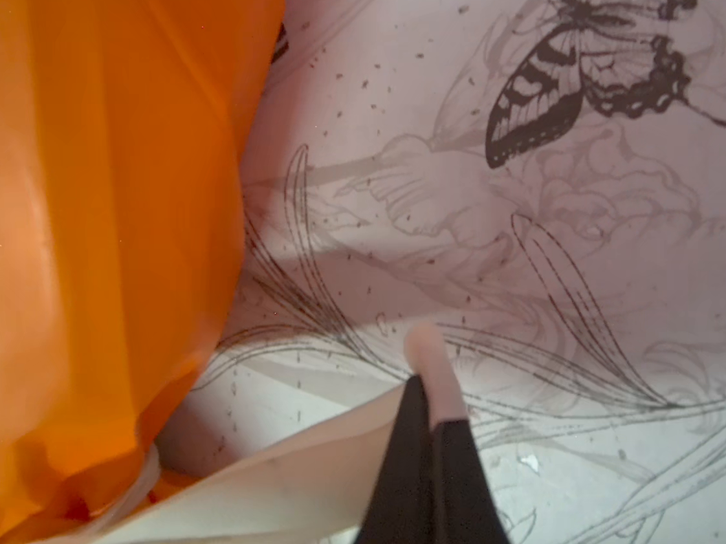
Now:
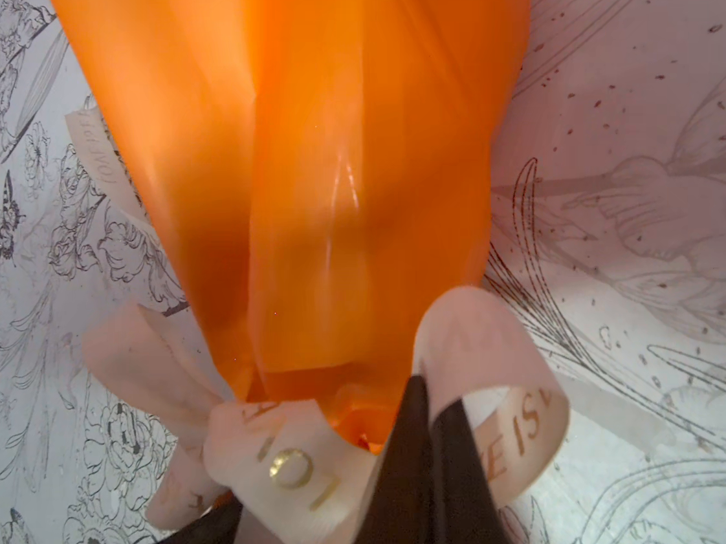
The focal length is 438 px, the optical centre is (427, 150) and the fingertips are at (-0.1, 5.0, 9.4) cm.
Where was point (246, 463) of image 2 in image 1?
out of view
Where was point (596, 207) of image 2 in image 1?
[368, 190]
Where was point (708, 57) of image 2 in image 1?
[459, 37]
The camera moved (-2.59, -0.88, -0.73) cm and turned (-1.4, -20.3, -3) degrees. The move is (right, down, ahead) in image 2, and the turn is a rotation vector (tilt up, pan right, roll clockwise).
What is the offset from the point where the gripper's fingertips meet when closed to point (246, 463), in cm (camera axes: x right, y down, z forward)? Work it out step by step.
In image 1: out of view, so can't triangulate
Depth ≈ 10.0 cm
Right of the camera ≈ -4.2 cm
Down from the camera ≈ 6.7 cm
From the fingertips = (right, down, depth) − fingertips = (-4.2, 6.7, 10.0) − (-0.1, 5.0, 9.4) = (-4.1, 1.7, 0.6) cm
Would closing now pinch that exact spot? maybe
